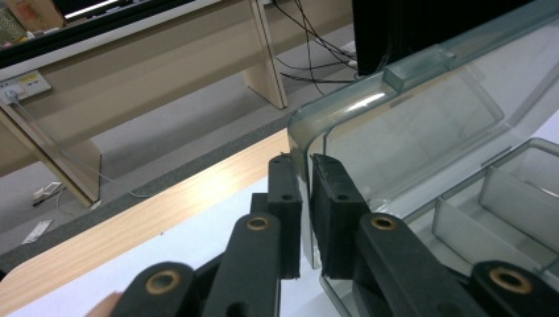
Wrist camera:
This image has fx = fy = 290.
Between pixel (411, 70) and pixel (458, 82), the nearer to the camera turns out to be pixel (411, 70).
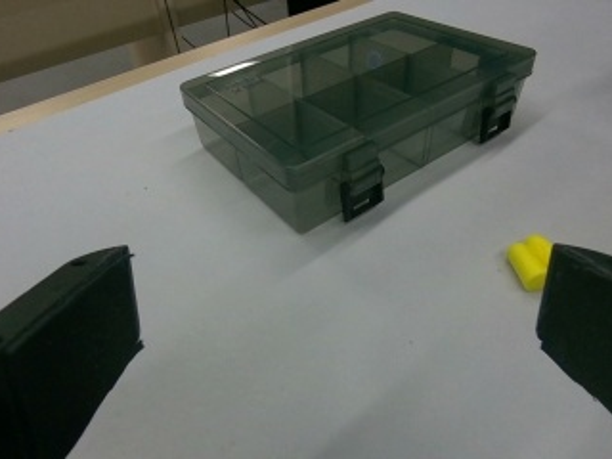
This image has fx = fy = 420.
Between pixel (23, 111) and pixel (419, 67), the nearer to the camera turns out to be pixel (419, 67).
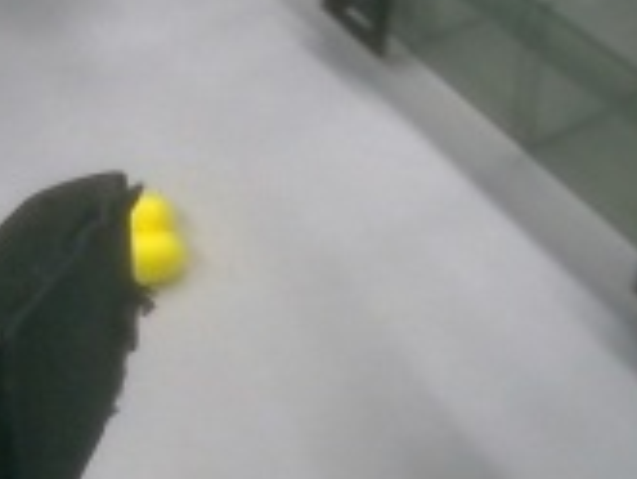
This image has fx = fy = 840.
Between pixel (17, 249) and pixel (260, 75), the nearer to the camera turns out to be pixel (17, 249).
